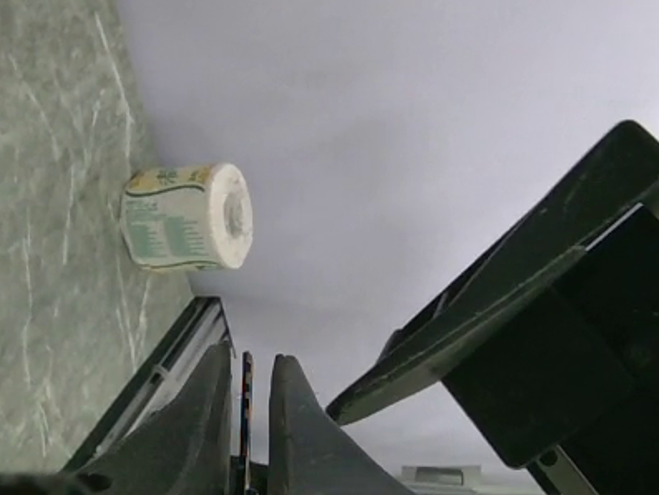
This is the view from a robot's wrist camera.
Answer this for the image: the spot at pixel (x=636, y=173) closer to the camera than the spot at pixel (x=374, y=469)? -> No
I want to know how far the spot at pixel (x=183, y=53) is from the spot at pixel (x=155, y=377). Round it. -> The Euclidean distance from the spot at pixel (x=183, y=53) to the spot at pixel (x=155, y=377) measures 33 centimetres.
What's the distance from my viewpoint to the spot at pixel (x=183, y=53)? Round it. -> The depth of the spot at pixel (x=183, y=53) is 66 centimetres.
Can you tell how far the spot at pixel (x=585, y=135) is from the camera? Round it. -> In this image, the depth of the spot at pixel (x=585, y=135) is roughly 63 centimetres.
Compute the depth of the spot at pixel (x=78, y=465) in camera coordinates. Round it. -> The spot at pixel (x=78, y=465) sits 51 centimetres from the camera.
